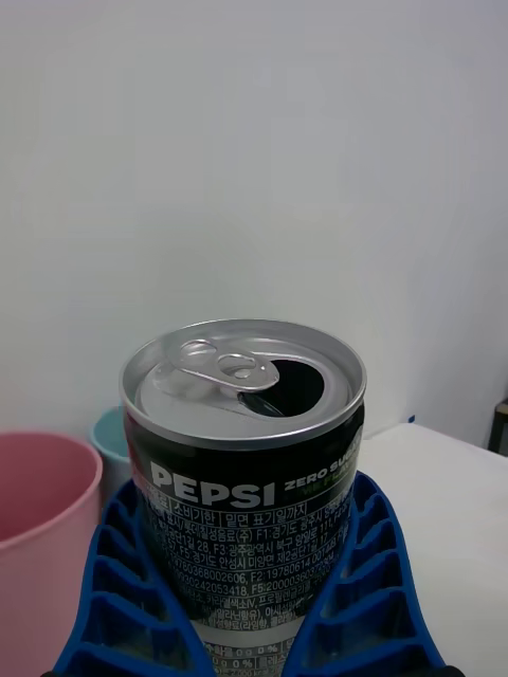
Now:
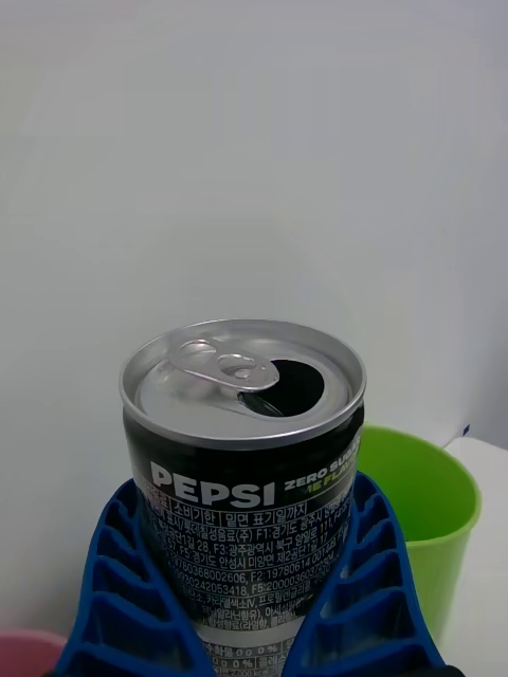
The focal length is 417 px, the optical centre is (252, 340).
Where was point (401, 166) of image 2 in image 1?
[328, 185]
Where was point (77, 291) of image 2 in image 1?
[95, 236]
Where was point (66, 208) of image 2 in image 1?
[93, 187]
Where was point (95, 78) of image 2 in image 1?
[115, 117]
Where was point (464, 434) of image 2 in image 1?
[408, 422]
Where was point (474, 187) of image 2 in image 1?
[399, 208]
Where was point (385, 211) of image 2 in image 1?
[316, 216]
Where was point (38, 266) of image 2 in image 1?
[75, 217]
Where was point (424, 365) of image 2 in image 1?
[361, 346]
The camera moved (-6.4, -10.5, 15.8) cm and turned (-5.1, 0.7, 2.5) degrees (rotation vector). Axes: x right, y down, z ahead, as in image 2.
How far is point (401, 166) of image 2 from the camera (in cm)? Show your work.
Match in image 1: (328, 185)
Lens distortion: small
With the camera's turn undone = (328, 185) rotated by (5.1, -0.7, -2.5) degrees = (318, 138)
Parallax in x = 318 - 401 = -83 px
Pixels from centre = 318 - 252 = 66 px
Depth = (focal length * move right - pixels from centre * move ahead) / parallax = (417 * (-6.4) - 66 * 15.8) / (-83) = (-2668.8 - 1042.8) / (-83) = -3711.6 / (-83) = 44.7 cm
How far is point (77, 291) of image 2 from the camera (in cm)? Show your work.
Match in image 1: (95, 236)
Lens distortion: small
With the camera's turn undone = (95, 236) rotated by (5.1, -0.7, -2.5) degrees = (80, 202)
Parallax in y = 202 - 291 = -89 px
Pixels from centre = 202 - 340 = -138 px
Depth = (focal length * move down - pixels from centre * move ahead) / parallax = (417 * (-10.5) - (-138) * 15.8) / (-89) = (-4378.5 - (-2180.4)) / (-89) = -2198.1 / (-89) = 24.7 cm
